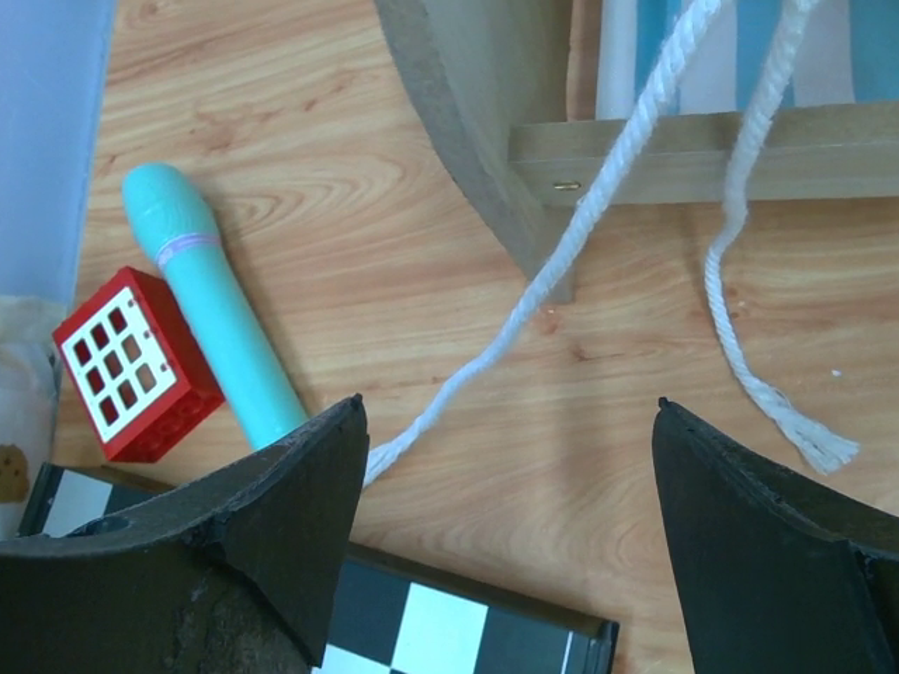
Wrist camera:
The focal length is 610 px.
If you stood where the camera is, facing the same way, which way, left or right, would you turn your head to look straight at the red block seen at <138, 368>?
Left.
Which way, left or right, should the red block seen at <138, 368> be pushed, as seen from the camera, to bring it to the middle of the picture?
Right.
